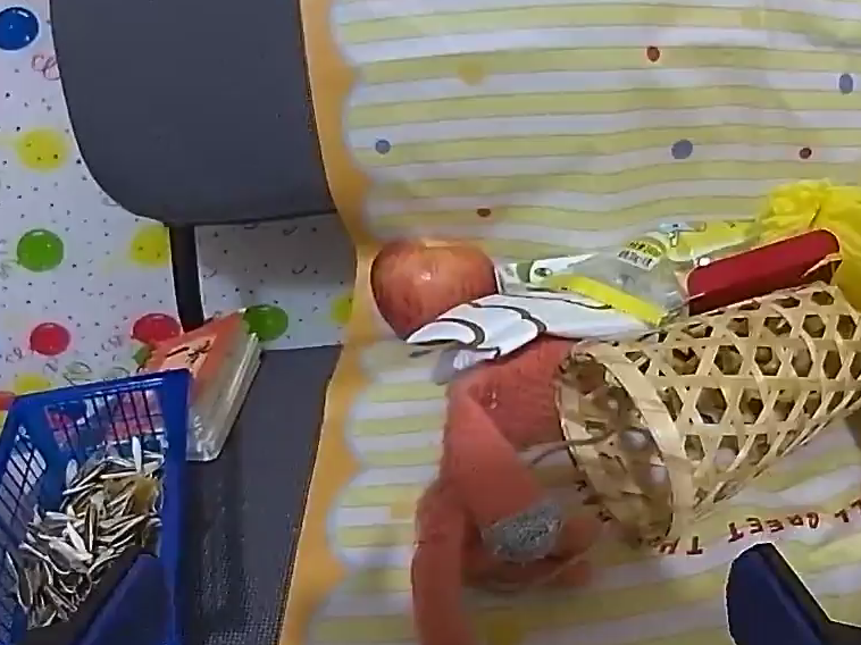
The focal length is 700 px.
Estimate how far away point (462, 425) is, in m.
0.27
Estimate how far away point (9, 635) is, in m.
0.24
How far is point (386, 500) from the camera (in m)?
0.34
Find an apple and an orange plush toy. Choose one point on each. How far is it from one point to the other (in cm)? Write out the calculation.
Apple: pixel (424, 277), depth ≈ 42.5 cm
Orange plush toy: pixel (498, 450), depth ≈ 26.5 cm
Gap across the image ≈ 9.0 cm
Depth gap = 42.5 − 26.5 = 16.0 cm
Distance = √(gap across the image² + depth gap²) = √(9.0² + 16.0²) = 18.4 cm
